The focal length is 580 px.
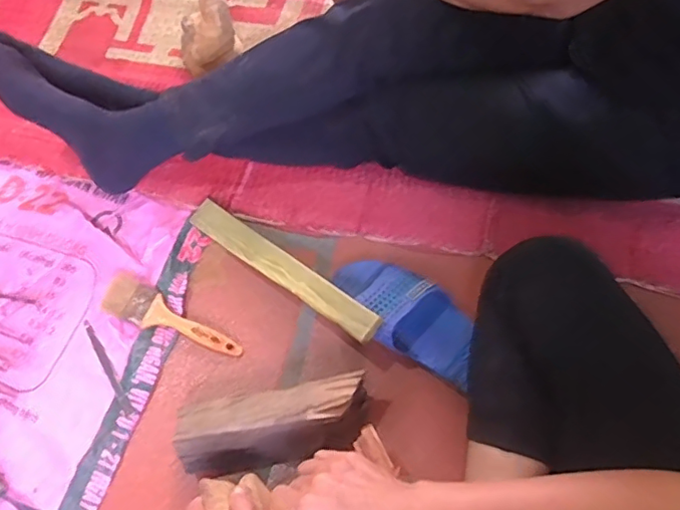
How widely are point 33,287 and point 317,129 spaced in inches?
15.79

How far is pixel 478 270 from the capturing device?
69.0cm

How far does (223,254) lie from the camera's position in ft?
2.371

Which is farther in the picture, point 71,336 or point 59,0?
point 59,0

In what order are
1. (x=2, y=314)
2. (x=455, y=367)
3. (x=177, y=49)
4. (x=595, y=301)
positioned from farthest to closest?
(x=177, y=49) > (x=2, y=314) > (x=455, y=367) > (x=595, y=301)

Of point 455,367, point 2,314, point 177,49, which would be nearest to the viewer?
point 455,367

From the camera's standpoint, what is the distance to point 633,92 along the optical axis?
599mm

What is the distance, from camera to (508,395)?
0.539 meters

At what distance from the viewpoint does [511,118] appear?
642 mm

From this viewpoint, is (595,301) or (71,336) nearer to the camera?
(595,301)

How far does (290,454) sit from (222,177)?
0.375 meters

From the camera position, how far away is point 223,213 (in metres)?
0.723

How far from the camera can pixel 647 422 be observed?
1.604 feet

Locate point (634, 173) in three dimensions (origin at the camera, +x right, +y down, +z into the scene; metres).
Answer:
(0.323, -0.090, 0.630)

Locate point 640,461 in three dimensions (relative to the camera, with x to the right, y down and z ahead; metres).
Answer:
(0.252, 0.173, 0.483)

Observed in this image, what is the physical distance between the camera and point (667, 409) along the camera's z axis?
0.491m

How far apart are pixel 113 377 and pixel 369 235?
1.126 ft

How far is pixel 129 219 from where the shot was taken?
29.55 inches

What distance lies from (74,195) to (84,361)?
23.6 centimetres

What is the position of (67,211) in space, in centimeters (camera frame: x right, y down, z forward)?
(-35.5, -5.7, 75.1)

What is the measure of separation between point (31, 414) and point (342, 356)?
13.83 inches

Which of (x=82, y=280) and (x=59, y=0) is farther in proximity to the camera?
(x=59, y=0)

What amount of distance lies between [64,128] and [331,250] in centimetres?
34.6
